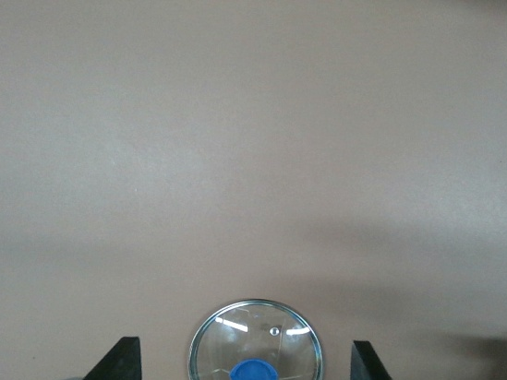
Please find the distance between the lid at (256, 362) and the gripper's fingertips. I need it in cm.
It's 26.4 cm.

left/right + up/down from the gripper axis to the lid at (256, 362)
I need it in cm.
The gripper should go 0.5 cm left and 11.7 cm down.

